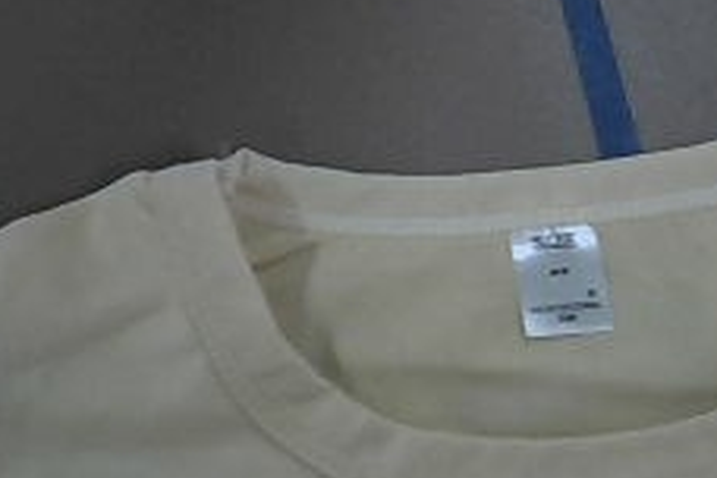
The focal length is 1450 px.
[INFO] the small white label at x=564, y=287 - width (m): 0.02
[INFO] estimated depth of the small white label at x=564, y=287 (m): 0.34
